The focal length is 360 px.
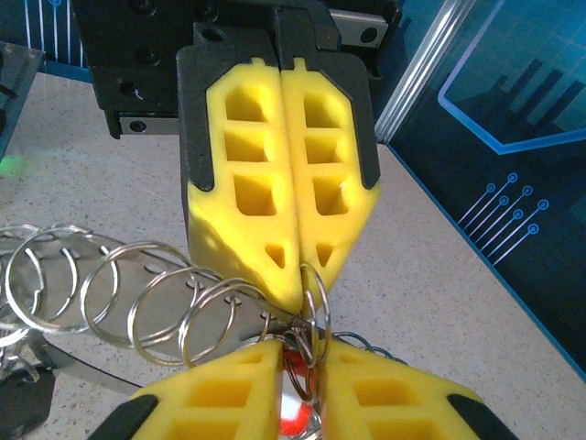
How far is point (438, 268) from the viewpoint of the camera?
564 mm

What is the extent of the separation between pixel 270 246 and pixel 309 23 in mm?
66

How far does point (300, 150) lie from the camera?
9.2cm

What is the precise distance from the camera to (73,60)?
0.618 m

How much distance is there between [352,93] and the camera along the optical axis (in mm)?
100

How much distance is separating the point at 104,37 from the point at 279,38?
0.048 metres

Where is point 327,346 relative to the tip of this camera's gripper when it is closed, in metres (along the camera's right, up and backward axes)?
(0.006, 0.007, 0.011)

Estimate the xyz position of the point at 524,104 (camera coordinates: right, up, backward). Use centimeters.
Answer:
(41.1, 21.4, -63.5)

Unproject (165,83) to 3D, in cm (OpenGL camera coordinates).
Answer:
(-4.2, 4.5, -11.6)

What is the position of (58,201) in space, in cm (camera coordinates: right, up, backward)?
(-25.3, 2.4, -38.1)

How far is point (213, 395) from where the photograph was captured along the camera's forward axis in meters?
0.072

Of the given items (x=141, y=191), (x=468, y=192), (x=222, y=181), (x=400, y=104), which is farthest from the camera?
(x=400, y=104)

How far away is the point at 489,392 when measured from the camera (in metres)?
0.412

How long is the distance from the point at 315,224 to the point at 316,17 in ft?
0.203

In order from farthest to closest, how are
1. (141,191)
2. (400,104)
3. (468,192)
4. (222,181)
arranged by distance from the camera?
(400,104)
(468,192)
(141,191)
(222,181)

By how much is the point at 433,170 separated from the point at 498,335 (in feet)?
1.340

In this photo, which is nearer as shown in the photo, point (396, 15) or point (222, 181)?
point (222, 181)

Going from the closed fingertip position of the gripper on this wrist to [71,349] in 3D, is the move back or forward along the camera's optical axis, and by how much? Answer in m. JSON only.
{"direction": "forward", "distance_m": 0.187}

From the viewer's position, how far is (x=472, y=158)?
0.718 m

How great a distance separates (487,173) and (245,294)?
72.1 cm

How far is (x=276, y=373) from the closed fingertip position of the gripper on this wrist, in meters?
0.021

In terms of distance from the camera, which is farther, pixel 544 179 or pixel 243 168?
pixel 544 179

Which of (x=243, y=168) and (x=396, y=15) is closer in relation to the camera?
(x=243, y=168)

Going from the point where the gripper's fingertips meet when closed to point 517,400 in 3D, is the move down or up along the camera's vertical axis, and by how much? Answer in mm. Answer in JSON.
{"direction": "down", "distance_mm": 174}

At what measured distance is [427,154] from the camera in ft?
2.687

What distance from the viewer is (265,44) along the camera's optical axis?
0.098 m

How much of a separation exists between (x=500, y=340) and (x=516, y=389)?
7.0 cm
